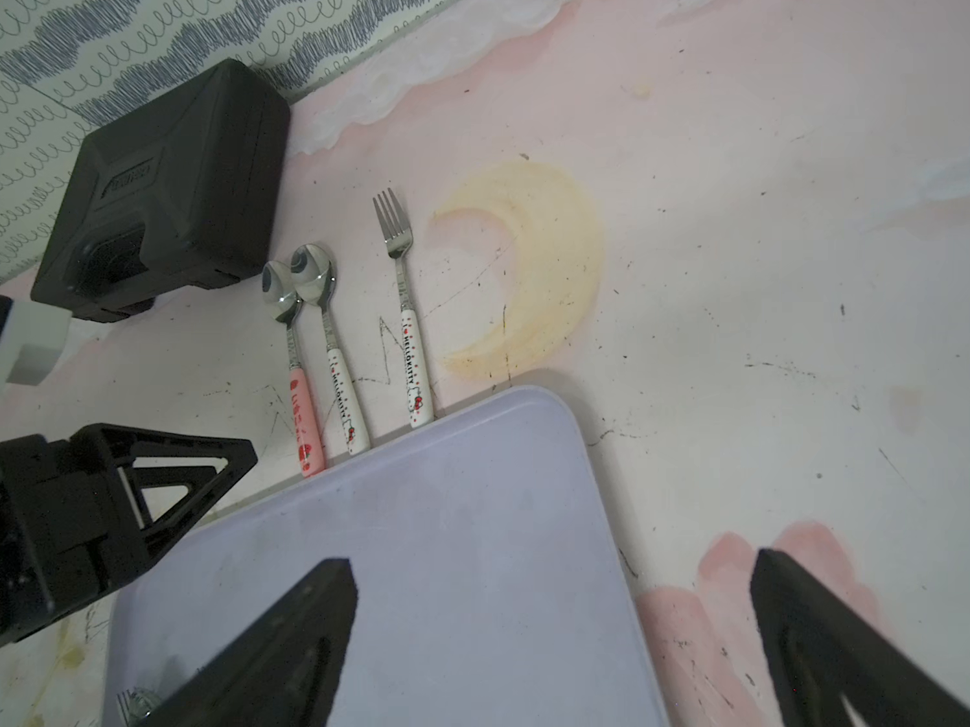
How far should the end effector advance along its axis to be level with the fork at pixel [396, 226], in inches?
11.2
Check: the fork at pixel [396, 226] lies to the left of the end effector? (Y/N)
Y.
